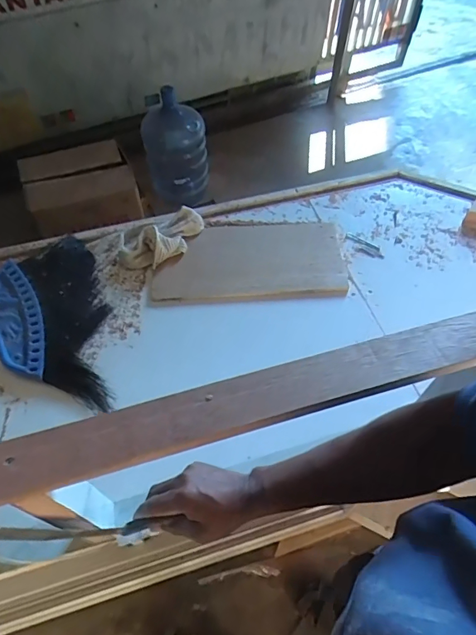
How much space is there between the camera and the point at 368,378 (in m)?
0.407

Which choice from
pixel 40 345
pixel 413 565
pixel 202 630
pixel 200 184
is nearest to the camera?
pixel 413 565

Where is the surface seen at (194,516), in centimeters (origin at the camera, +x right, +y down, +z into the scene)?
(-4.9, 22.4, 49.4)

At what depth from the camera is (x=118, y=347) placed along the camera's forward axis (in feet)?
2.495

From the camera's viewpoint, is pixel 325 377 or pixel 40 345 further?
pixel 40 345

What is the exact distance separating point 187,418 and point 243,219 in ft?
2.039

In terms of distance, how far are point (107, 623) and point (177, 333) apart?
0.913 metres

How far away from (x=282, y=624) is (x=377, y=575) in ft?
3.277

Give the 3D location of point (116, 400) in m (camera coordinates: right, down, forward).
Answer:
(-0.197, 0.134, 0.710)

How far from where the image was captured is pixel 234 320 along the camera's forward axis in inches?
31.48

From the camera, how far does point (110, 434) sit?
1.237 ft

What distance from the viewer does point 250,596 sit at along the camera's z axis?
120.7 centimetres

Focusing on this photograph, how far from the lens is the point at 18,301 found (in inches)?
31.11

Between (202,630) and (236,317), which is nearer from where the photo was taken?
(236,317)

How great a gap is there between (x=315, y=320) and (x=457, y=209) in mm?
452

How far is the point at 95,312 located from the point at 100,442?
46.2cm

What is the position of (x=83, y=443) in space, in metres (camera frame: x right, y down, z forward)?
(-0.132, 0.107, 0.375)

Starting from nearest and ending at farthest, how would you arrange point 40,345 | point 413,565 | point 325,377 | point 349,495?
point 413,565
point 325,377
point 349,495
point 40,345

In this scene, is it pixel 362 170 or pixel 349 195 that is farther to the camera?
pixel 362 170

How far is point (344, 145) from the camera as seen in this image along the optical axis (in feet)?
8.784

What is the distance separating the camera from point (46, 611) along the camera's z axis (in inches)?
45.43

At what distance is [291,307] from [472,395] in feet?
1.442

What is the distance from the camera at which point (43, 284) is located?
809mm
